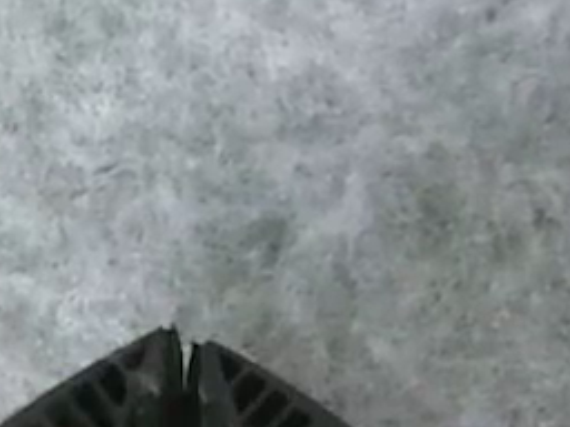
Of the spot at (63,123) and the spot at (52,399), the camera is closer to the spot at (52,399).
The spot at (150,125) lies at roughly 130 millimetres from the camera.
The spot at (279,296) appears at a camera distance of 131 millimetres.
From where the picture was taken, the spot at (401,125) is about 131 millimetres away.
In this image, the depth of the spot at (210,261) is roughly 131 millimetres.
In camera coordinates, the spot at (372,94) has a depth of 131 millimetres.
